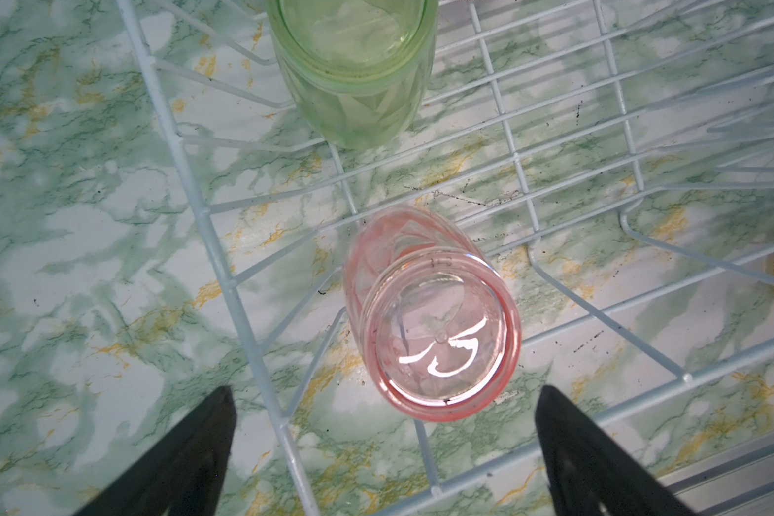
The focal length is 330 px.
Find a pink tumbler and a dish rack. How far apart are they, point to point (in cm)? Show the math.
Pink tumbler: at (430, 305), depth ≈ 12.6 cm
Dish rack: at (755, 134), depth ≈ 25.6 cm
Difference across the image ≈ 28.4 cm
Depth difference = 25.6 - 12.6 = 13.0 cm
Total distance = √(difference across the image² + depth difference²) = √(28.4² + 13.0²) = 31.2 cm
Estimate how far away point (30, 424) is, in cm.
22.7
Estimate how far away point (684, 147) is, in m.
0.252
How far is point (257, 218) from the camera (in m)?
0.232
